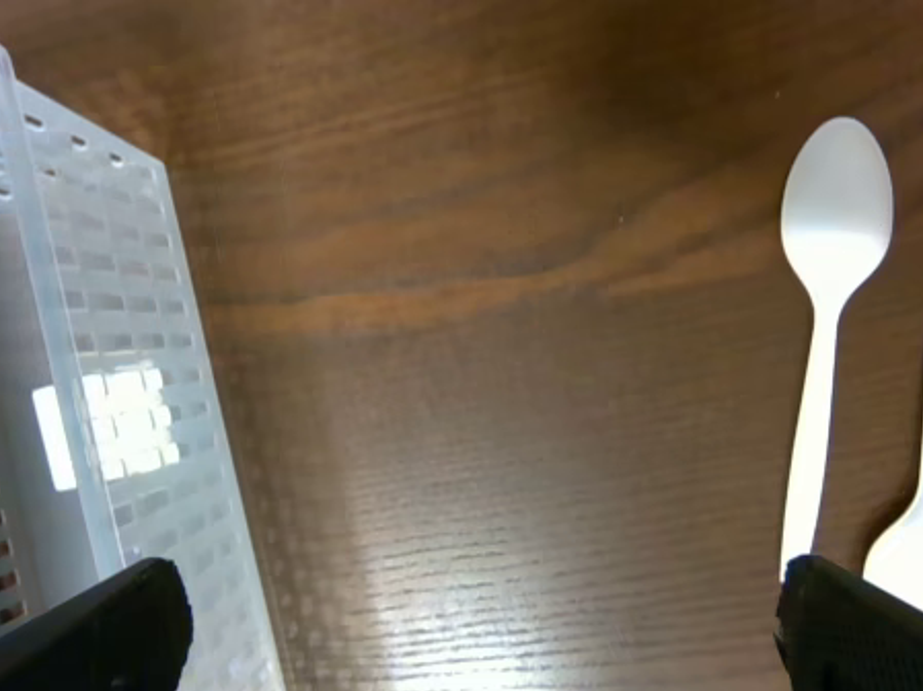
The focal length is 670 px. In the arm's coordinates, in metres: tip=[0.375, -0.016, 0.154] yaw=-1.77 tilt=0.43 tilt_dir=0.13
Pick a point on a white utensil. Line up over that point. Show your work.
White utensil: at (917, 562)
Where the gripper would land: (535, 448)
Error right in the image ≈ 0.136 m
Error up in the image ≈ -0.035 m
Image right, in the arm's axes = (cos(yaw), sin(yaw)) = (cos(-1.77), sin(-1.77)) = (-0.198, -0.980)
Image up, in the arm's axes = (-sin(yaw), cos(yaw)) = (0.980, -0.198)
Move = error right × image right + error up × image up = 0.136 × (-0.198, -0.980) + (-0.035) × (0.980, -0.198) = (-0.061, -0.126) m
Target = tip + move = (0.375, -0.016) + (-0.061, -0.126) = (0.314, -0.142) m
Distance to move = √((-0.061)² + (-0.126)²) = 0.140 m
Lined up to begin with (within 0.02 m)? 0.140 ≥ 0.02, so no
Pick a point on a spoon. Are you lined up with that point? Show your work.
Spoon: at (839, 184)
Where the gripper would land: (535, 448)
Error right in the image ≈ 0.107 m
Error up in the image ≈ 0.098 m
Image right, in the arm's axes = (cos(yaw), sin(yaw)) = (cos(-1.77), sin(-1.77)) = (-0.198, -0.980)
Image up, in the arm's axes = (-sin(yaw), cos(yaw)) = (0.980, -0.198)
Move = error right × image right + error up × image up = 0.107 × (-0.198, -0.980) + 0.098 × (0.980, -0.198) = (0.075, -0.124) m
Target = tip + move = (0.375, -0.016) + (0.075, -0.124) = (0.450, -0.140) m
Distance to move = √(0.075² + (-0.124)²) = 0.145 m
Lined up (within 0.02 m)? 0.145 ≥ 0.02, so no
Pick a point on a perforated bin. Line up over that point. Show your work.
Perforated bin: at (27, 465)
Where the gripper would land: (535, 448)
Error right in the image ≈ -0.220 m
Error up in the image ≈ -0.014 m
Image right, in the arm's axes = (cos(yaw), sin(yaw)) = (cos(-1.77), sin(-1.77)) = (-0.198, -0.980)
Image up, in the arm's axes = (-sin(yaw), cos(yaw)) = (0.980, -0.198)
Move = error right × image right + error up × image up = -0.220 × (-0.198, -0.980) + (-0.014) × (0.980, -0.198) = (0.030, 0.218) m
Target = tip + move = (0.375, -0.016) + (0.030, 0.218) = (0.405, 0.202) m
Distance to move = √(0.030² + 0.218²) = 0.220 m
Lined up to begin with (within 0.02 m)? 0.220 ≥ 0.02, so no
